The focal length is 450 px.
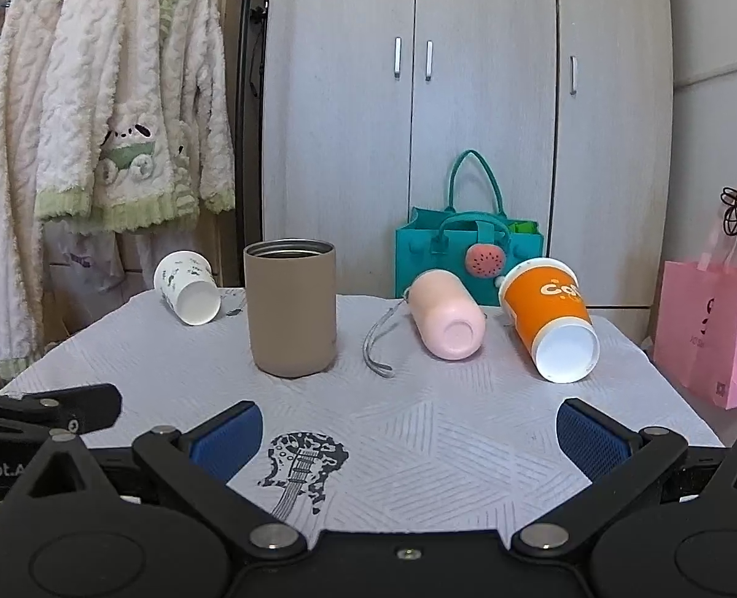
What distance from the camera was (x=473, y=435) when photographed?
0.297 m

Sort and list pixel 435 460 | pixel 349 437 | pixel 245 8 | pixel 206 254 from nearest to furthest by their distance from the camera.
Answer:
pixel 435 460 < pixel 349 437 < pixel 245 8 < pixel 206 254

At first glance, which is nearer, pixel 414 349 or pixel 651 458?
pixel 651 458

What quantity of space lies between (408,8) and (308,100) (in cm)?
32.6

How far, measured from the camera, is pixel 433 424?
1.012ft

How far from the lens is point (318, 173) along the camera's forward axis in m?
1.044

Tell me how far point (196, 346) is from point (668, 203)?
1.217 meters

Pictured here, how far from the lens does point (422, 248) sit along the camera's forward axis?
89.0 centimetres

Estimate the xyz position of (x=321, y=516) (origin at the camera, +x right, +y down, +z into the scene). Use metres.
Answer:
(-0.027, 0.115, 0.223)

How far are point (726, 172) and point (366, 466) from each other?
103.6cm

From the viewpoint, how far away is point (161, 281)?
1.610 feet

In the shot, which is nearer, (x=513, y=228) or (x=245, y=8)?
(x=245, y=8)

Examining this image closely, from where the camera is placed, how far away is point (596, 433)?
99mm

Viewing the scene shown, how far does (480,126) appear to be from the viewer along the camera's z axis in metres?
0.994

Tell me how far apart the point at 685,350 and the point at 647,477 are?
0.996 metres

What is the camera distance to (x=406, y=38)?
3.081ft

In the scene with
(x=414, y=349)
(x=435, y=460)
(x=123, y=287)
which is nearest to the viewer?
(x=435, y=460)

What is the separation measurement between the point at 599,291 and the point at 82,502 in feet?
4.069

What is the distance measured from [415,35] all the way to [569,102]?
405mm

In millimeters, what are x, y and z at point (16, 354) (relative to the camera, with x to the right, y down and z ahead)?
(-776, 118, 777)

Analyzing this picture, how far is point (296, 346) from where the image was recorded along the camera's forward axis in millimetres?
361

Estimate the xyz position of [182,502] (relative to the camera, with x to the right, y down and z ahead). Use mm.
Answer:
(-30, 32, 64)

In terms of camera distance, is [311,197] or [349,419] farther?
[311,197]
